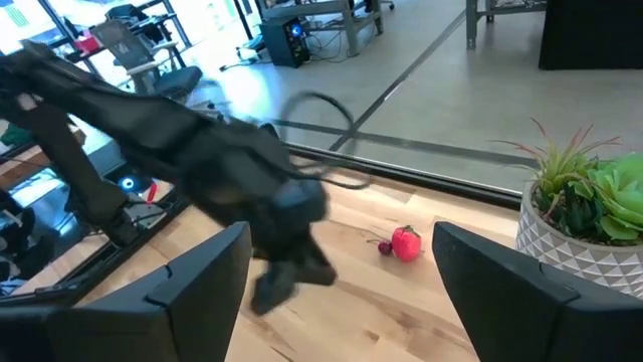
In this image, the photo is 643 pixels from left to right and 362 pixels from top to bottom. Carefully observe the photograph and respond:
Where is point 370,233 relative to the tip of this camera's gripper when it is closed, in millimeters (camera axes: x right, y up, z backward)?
(75, -74, -443)

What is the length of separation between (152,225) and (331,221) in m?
0.396

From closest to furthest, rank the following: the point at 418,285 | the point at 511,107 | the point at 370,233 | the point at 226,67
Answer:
the point at 418,285 < the point at 370,233 < the point at 511,107 < the point at 226,67

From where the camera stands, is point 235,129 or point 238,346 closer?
point 235,129

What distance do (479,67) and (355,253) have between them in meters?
2.796

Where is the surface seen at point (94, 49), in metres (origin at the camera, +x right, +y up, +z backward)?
(-2.583, 1.484, -3.728)

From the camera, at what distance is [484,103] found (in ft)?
7.762

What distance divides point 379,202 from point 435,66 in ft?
9.157

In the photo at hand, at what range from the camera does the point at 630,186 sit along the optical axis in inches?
12.25

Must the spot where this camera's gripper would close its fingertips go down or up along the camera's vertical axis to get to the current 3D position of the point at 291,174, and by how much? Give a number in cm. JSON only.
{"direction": "up", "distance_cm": 2.3}

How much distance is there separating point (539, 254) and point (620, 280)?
68 mm

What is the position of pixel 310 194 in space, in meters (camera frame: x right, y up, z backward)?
(-0.009, -0.016, -0.337)

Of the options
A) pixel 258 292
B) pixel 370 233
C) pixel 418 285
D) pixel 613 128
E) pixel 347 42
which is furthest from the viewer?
pixel 347 42

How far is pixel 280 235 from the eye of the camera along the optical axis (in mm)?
346

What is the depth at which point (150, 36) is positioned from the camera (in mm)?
3858

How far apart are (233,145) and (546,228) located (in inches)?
12.58

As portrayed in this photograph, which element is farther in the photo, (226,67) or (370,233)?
(226,67)

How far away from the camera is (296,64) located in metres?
3.815

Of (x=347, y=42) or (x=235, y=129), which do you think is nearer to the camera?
(x=235, y=129)

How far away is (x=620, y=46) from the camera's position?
7.148ft

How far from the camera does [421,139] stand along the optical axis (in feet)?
7.327

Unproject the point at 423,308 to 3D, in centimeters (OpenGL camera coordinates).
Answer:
(13.8, -17.1, -43.2)

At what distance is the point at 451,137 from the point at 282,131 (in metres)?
1.364

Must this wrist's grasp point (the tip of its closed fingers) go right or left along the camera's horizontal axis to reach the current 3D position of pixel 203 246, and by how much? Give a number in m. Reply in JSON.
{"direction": "left", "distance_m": 0.040}

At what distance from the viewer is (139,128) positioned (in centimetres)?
30.2

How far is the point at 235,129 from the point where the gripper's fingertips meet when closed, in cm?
19.6

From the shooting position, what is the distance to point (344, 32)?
3.879m
